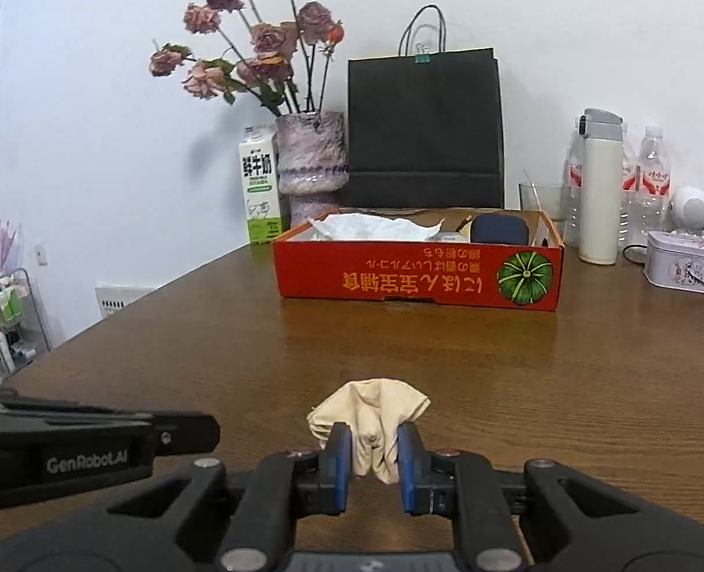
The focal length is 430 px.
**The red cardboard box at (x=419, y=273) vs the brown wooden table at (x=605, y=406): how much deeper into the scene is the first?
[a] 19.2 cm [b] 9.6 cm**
[a]

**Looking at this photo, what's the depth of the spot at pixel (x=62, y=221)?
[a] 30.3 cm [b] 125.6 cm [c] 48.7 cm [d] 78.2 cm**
[b]

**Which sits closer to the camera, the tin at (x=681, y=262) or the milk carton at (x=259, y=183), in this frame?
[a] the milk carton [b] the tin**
[b]

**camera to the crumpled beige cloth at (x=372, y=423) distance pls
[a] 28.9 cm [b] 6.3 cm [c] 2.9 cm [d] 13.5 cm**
[d]

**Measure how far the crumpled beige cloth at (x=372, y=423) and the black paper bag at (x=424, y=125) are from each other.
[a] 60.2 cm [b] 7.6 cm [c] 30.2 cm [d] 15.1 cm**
[a]

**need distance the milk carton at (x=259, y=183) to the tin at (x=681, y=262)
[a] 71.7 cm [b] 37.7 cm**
[a]

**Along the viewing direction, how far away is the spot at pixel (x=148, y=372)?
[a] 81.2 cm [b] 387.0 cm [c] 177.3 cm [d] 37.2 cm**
[d]

